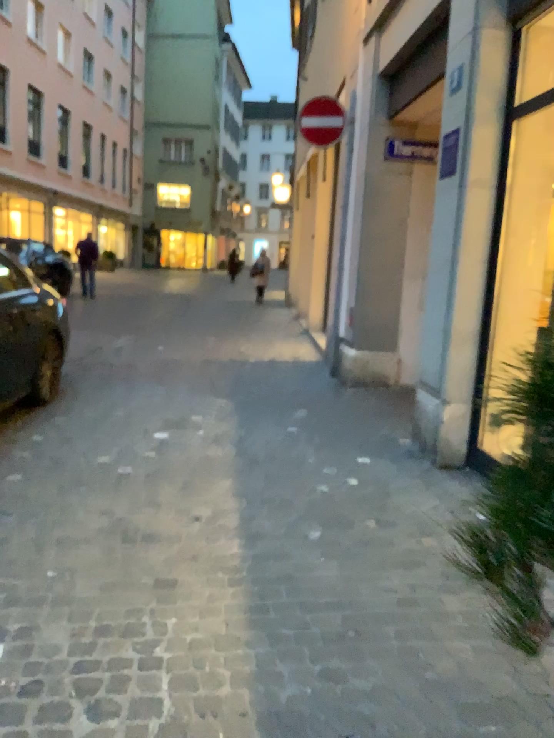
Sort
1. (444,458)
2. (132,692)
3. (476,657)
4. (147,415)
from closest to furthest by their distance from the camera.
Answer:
(132,692), (476,657), (444,458), (147,415)

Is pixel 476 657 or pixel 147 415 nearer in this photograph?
pixel 476 657

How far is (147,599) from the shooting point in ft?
7.65

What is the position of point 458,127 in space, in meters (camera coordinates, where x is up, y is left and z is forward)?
(1.42, -1.11, 3.77)

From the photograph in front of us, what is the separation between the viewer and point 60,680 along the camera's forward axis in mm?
1882

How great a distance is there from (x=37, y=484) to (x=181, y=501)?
2.76ft

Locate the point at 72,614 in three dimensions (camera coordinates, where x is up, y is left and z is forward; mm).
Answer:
(-910, 732, 2229)

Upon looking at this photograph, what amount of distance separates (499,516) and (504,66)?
3670 millimetres

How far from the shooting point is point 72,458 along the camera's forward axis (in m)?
3.83

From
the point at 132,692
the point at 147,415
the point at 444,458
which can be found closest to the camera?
the point at 132,692

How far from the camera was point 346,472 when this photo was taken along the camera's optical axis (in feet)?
12.3

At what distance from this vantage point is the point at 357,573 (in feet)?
8.45

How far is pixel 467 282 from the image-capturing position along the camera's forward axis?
12.5 ft

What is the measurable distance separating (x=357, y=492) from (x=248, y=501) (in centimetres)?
63

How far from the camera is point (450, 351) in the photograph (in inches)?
155

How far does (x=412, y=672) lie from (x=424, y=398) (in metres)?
2.60

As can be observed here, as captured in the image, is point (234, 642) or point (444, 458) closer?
point (234, 642)

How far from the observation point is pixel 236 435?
440 centimetres

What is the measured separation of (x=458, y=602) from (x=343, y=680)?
0.66 m

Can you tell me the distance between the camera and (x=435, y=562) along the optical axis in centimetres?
273

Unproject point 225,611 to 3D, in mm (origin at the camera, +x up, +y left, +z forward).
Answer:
(-917, 186, 2271)

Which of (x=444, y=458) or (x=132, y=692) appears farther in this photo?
(x=444, y=458)

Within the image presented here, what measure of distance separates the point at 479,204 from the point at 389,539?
2.07m
